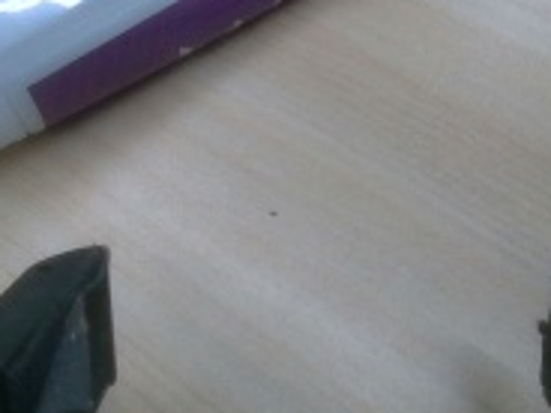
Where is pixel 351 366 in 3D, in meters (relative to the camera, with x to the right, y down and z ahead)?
(0.014, 0.031, 0.122)

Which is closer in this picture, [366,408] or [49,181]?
[366,408]

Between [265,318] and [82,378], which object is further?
[265,318]

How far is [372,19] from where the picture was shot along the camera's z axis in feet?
0.529

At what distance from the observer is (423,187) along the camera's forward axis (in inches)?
5.52

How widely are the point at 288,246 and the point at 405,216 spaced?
2.5 cm

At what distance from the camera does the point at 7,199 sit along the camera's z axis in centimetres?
13.9

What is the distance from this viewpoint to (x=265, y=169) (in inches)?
5.60

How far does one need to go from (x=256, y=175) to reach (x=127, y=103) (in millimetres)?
35

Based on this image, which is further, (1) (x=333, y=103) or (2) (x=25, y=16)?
(1) (x=333, y=103)

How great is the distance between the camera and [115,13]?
0.133m

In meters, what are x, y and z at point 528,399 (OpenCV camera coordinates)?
(0.047, 0.036, 0.119)

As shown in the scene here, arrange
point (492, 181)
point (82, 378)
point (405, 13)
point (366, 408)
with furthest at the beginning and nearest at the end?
point (405, 13)
point (492, 181)
point (366, 408)
point (82, 378)

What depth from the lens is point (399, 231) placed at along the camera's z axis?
0.135 m

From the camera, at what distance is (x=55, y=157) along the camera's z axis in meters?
0.144

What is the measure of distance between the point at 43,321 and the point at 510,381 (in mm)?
88

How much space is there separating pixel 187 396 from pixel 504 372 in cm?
6.0

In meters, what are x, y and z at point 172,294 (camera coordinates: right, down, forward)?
(-0.021, 0.018, 0.129)

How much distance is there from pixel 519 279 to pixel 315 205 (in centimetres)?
4.4

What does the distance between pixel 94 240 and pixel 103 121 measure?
30 mm

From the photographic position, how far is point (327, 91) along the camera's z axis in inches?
5.98

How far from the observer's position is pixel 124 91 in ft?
0.500

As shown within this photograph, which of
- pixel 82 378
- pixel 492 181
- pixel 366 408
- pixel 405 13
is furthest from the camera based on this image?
pixel 405 13
